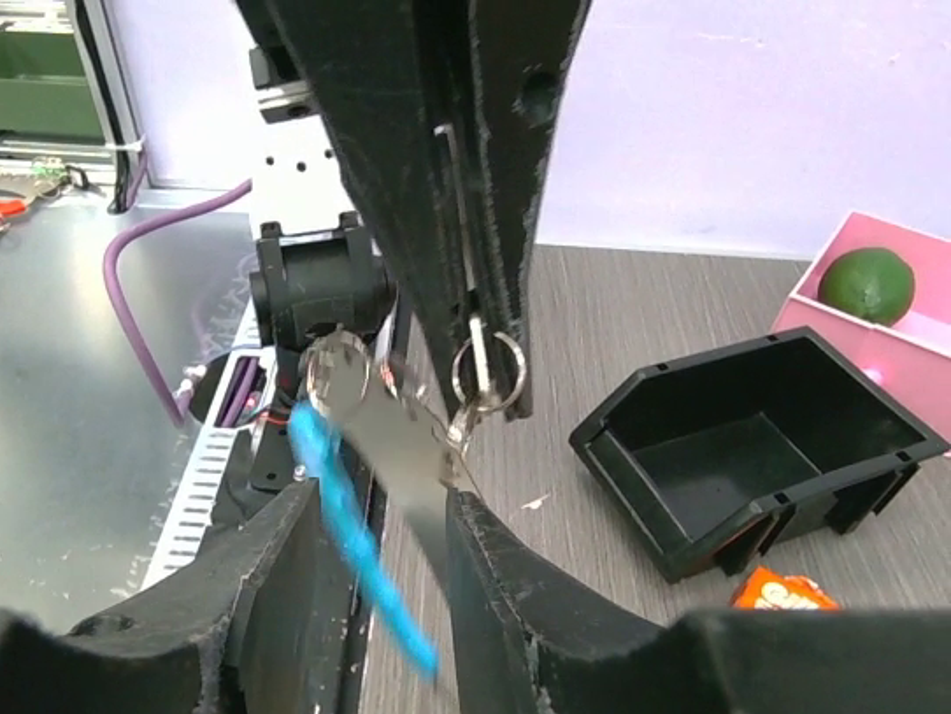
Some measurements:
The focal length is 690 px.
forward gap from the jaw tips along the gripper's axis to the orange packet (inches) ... 3.7
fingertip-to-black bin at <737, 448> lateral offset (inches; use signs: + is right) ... +9.9
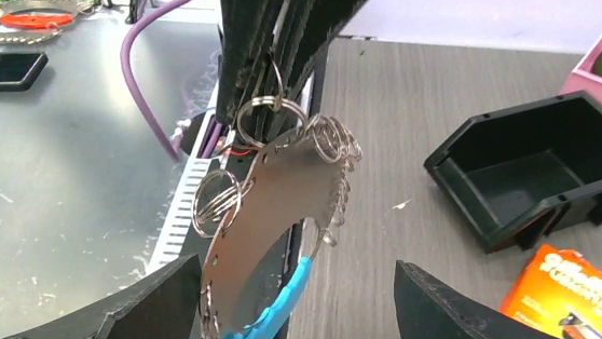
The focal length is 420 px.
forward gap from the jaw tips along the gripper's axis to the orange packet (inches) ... 3.7
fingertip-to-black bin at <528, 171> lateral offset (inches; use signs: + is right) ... +10.0
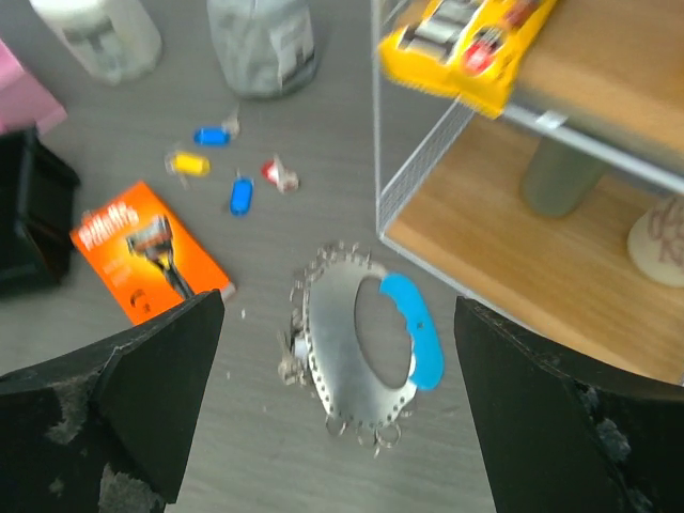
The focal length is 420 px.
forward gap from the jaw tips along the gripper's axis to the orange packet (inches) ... 8.4
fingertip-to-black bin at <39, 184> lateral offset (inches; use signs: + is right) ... -12.7
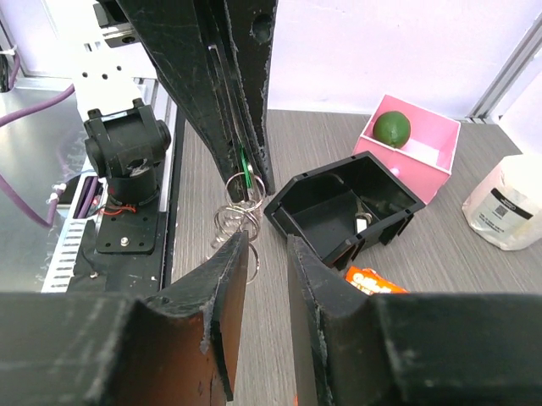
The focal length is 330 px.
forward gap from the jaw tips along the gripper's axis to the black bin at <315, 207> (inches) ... 9.4
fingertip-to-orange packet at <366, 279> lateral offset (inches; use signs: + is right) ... +4.8
